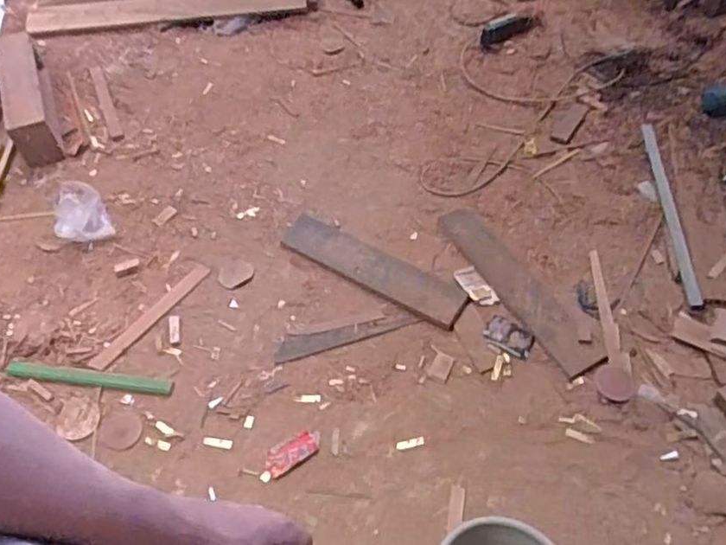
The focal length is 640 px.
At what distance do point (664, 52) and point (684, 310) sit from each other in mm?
1161

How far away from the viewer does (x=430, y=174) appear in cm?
192.7

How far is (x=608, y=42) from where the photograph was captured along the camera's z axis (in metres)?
2.359

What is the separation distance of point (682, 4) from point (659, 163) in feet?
3.135

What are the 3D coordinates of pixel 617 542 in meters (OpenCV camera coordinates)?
(0.513, 0.544, 1.284)

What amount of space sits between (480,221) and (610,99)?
0.749m

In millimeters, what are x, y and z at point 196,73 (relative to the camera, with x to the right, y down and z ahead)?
(-592, -710, 2307)

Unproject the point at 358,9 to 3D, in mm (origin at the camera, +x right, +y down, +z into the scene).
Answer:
(-17, -989, 2427)

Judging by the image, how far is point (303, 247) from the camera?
5.793 ft

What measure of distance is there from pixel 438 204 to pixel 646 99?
86.6cm

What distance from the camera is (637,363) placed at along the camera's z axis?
1.519m

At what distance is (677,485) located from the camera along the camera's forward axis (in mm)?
1344

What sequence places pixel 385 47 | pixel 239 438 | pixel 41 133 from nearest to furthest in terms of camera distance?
1. pixel 239 438
2. pixel 41 133
3. pixel 385 47

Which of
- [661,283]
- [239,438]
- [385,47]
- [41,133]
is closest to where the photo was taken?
[239,438]

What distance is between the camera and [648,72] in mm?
2229

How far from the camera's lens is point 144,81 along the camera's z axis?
2.331 metres

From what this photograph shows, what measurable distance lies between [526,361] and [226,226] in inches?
35.65

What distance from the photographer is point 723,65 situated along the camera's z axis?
6.960ft

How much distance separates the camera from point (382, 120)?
209.7 centimetres

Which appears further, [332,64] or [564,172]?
[332,64]

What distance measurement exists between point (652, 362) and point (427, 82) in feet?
3.901

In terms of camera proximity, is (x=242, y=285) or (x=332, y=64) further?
(x=332, y=64)

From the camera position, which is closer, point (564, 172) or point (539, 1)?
point (564, 172)
